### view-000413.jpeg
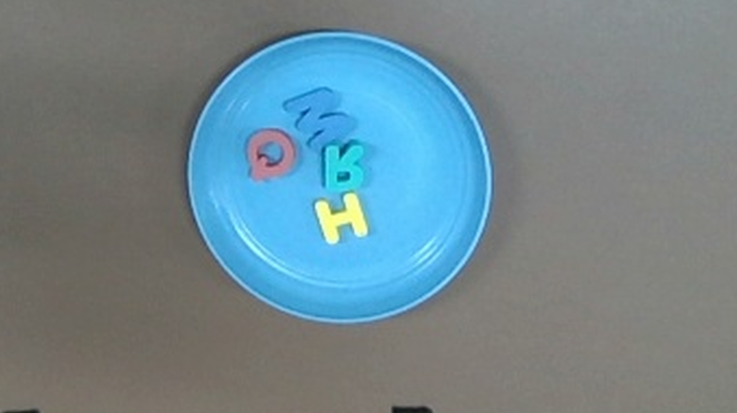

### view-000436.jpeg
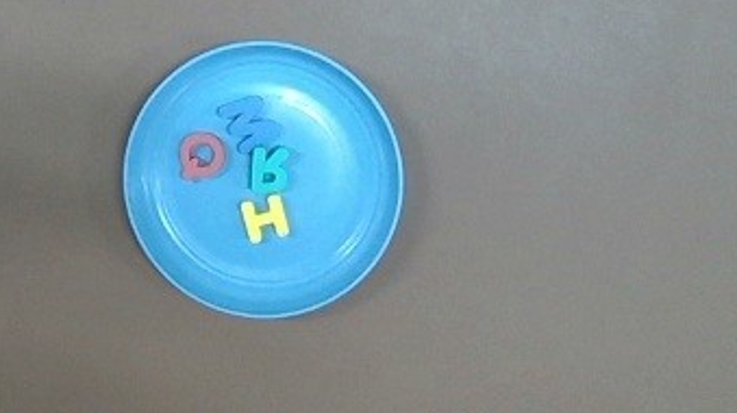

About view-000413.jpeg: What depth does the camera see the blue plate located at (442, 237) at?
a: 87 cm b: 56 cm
b: 56 cm
